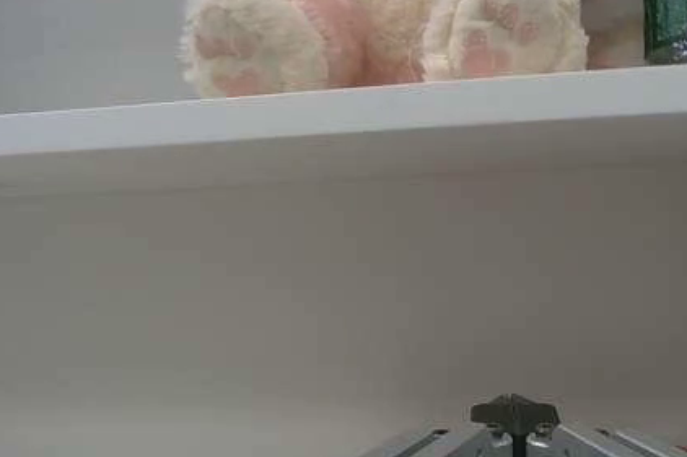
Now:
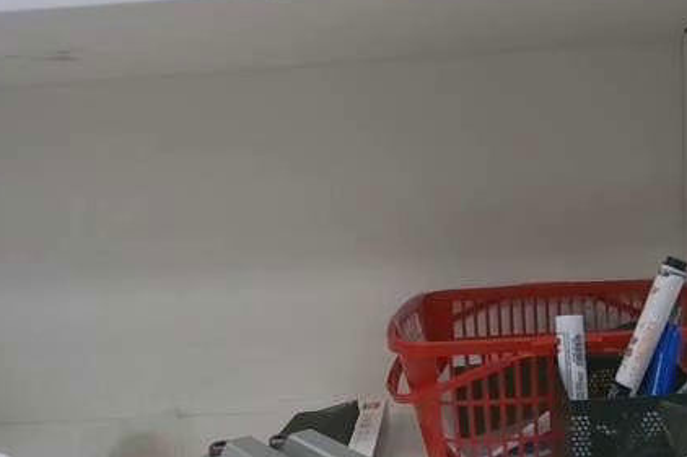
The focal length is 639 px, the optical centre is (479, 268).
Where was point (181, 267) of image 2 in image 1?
[141, 397]
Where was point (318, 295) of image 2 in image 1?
[285, 438]
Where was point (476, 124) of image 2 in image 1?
[466, 253]
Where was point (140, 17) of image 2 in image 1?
[27, 164]
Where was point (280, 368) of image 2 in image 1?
out of view
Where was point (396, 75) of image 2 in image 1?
[378, 196]
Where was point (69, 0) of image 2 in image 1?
out of view
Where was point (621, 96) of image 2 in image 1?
[637, 225]
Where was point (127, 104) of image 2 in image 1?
[94, 220]
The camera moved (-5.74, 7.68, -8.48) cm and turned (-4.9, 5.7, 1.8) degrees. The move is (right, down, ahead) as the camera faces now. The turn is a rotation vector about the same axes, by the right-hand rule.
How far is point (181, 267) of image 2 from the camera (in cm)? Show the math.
Match in image 1: (141, 397)
Lens distortion: small
With the camera's turn undone = (141, 397) rotated by (4.9, -5.7, -1.8) degrees = (64, 359)
Parallax in x = 64 − 181 = -117 px
Pixels from centre = 64 − 479 = -415 px
Depth = (focal length × move right − pixels from centre × move ahead) ÷ parallax = (639 × (-5.74) − (-415) × (-8.48)) ÷ (-117) = (-3667.86 − 3519.2) ÷ (-117) = -7187.06 ÷ (-117) = 61.4 cm
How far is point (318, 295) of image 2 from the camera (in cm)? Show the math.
Match in image 1: (285, 438)
Lens distortion: small
With the camera's turn undone = (285, 438) rotated by (4.9, -5.7, -1.8) degrees = (223, 393)
Parallax in y = 393 − 295 = 98 px
Pixels from centre = 393 − 268 = 125 px
Depth = (focal length × move down − pixels from centre × move ahead) ÷ parallax = (639 × 7.68 − 125 × (-8.48)) ÷ 98 = (4907.52 − (-1060)) ÷ 98 = 5967.52 ÷ 98 = 60.9 cm
